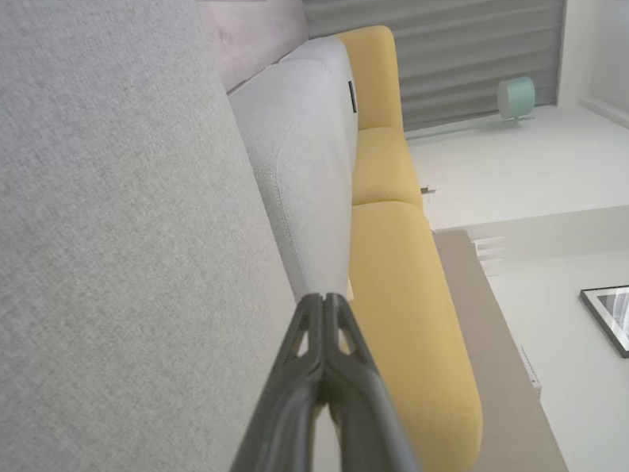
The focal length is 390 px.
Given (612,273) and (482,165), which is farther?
(482,165)

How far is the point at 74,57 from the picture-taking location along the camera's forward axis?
0.181m

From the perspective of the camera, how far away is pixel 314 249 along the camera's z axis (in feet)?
2.503

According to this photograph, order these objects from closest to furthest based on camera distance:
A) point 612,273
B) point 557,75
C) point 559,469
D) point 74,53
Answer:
point 74,53 → point 559,469 → point 612,273 → point 557,75

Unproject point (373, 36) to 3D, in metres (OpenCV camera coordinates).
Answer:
(0.392, -1.328, 2.685)

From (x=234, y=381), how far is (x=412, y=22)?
12.189 ft

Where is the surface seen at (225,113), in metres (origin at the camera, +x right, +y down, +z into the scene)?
(-0.081, -0.111, 0.365)

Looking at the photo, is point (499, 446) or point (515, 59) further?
point (515, 59)

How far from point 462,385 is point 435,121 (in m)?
3.275

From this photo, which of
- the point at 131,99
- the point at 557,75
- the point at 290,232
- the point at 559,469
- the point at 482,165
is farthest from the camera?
the point at 557,75

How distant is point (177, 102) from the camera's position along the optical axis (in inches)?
10.54

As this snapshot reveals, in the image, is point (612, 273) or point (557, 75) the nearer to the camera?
point (612, 273)

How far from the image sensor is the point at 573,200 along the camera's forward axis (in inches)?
81.00

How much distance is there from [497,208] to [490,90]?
1907mm

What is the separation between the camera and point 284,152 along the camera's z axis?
0.703m

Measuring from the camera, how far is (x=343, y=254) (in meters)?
1.067

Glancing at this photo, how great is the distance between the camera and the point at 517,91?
3.034 meters

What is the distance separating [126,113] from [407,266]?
117.8cm

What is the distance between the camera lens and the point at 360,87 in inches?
109.75

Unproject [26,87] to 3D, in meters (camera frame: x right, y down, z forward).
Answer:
(-0.111, -0.057, 0.153)

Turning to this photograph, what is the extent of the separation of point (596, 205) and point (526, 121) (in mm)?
1647

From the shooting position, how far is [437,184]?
2588 mm

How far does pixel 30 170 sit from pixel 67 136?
0.087 ft
